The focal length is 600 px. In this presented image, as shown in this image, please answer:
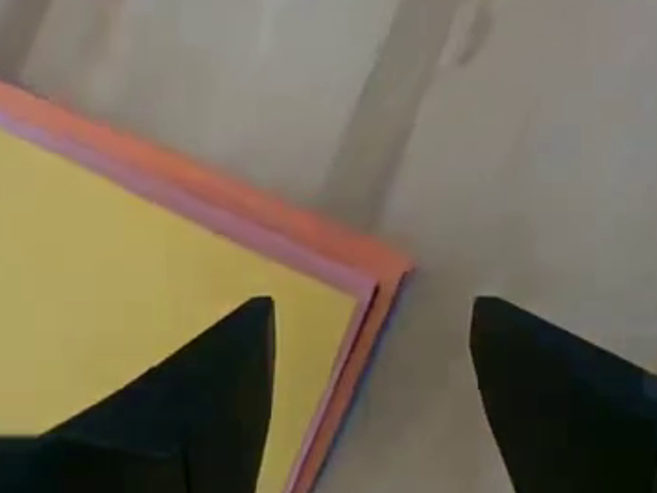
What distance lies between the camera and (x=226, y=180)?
15.0 centimetres

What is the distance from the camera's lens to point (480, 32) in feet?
0.475

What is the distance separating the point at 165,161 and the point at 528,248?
0.301 ft

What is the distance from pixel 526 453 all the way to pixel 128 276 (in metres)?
0.103

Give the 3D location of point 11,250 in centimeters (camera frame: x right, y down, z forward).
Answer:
(-8.4, 0.1, 15.4)

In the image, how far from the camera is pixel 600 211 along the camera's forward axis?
0.138 metres

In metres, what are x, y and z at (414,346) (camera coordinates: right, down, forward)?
(0.020, 0.023, 0.142)

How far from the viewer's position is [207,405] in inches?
2.67

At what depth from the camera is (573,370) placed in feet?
0.250

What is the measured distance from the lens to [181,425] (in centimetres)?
6.2

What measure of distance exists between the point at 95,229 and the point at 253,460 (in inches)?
3.40

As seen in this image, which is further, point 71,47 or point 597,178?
point 71,47

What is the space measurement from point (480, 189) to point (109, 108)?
9.9 centimetres

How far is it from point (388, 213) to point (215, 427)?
0.085 m

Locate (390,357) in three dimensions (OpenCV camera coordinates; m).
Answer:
(0.014, 0.026, 0.143)

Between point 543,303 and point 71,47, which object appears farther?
point 71,47

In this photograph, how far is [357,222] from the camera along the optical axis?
0.478ft

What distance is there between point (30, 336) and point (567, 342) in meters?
0.129

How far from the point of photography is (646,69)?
0.456 feet

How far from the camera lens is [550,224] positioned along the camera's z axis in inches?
5.50
